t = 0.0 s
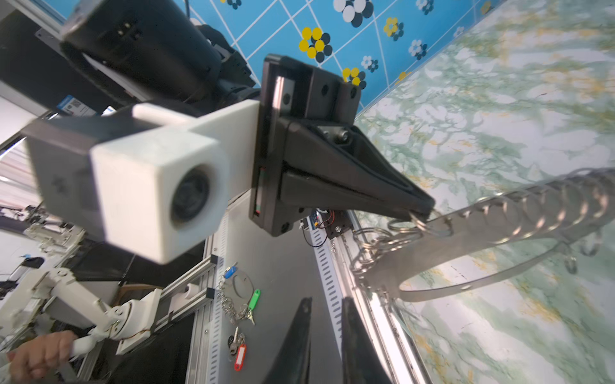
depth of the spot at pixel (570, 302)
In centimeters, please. 28.7 centimeters.
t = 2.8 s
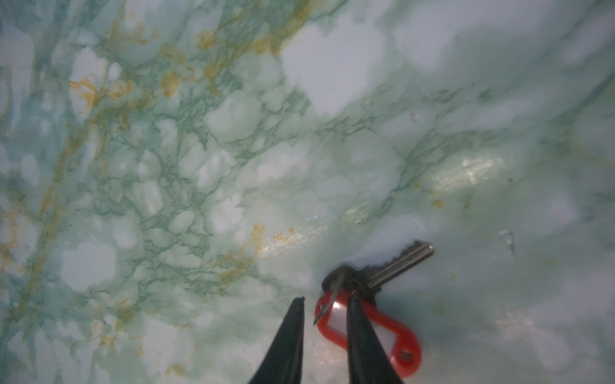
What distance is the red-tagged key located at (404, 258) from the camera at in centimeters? 9.2 centimeters.
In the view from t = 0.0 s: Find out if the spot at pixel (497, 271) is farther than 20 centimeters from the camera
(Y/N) Y.
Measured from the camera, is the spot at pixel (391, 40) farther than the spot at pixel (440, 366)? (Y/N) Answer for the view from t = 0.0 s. Y.
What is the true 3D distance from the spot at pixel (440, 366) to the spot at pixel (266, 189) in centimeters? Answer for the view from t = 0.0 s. 37.9 centimeters.
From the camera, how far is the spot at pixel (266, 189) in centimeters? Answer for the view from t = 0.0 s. 13.3 centimeters.
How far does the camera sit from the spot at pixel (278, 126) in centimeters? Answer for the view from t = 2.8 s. 10.8 centimeters.
